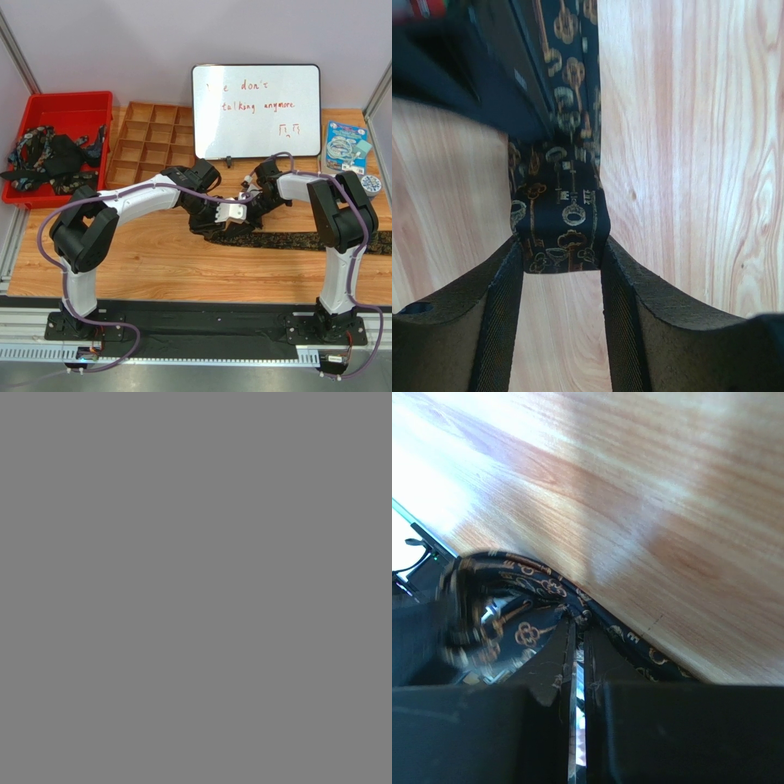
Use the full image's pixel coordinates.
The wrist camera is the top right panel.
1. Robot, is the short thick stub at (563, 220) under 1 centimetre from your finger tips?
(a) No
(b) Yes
a
